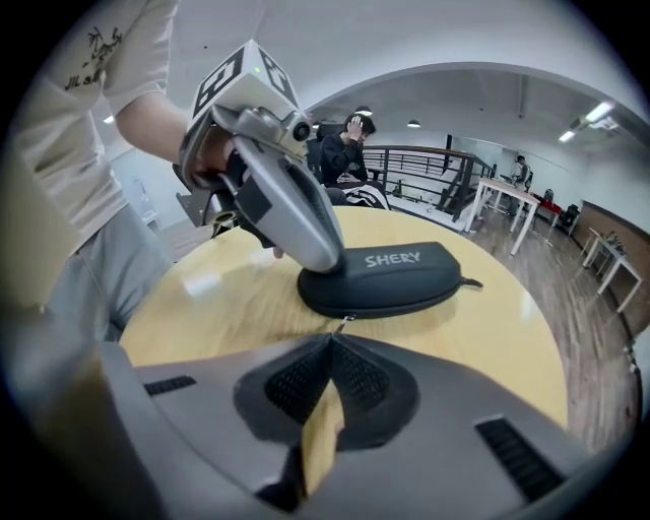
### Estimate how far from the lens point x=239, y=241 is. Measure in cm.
Close to 28.0 cm.

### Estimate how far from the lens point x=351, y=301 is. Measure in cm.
Close to 12.9 cm.

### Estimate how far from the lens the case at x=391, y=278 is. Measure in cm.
Close to 12.7 cm.

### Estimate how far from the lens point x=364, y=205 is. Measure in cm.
Close to 94.5 cm.

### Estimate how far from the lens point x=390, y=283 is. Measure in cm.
Close to 12.7 cm.

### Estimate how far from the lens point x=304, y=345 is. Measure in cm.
Close to 8.7 cm.

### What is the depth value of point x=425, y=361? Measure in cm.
It's about 5.6 cm away.

